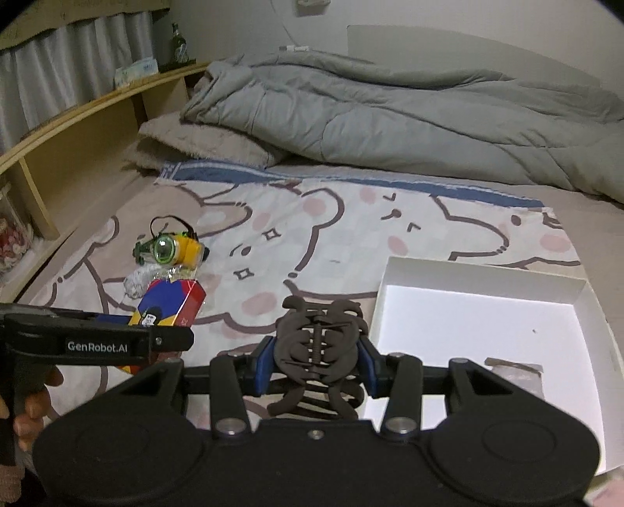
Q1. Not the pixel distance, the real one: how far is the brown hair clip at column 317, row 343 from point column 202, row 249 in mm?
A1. In the real scene, the brown hair clip at column 317, row 343 and point column 202, row 249 are separated by 406 mm, point to point.

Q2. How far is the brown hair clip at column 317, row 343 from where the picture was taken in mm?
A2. From the lens, the brown hair clip at column 317, row 343 is about 122 mm away.

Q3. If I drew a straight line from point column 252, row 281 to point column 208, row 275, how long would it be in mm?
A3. The vector from point column 252, row 281 to point column 208, row 275 has a length of 81 mm.

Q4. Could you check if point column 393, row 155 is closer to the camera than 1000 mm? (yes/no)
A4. yes

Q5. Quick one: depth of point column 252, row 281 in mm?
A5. Point column 252, row 281 is at a depth of 424 mm.

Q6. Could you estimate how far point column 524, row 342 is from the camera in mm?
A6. Measured from the camera, point column 524, row 342 is 288 mm away.

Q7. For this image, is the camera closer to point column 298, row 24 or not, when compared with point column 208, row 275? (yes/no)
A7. no

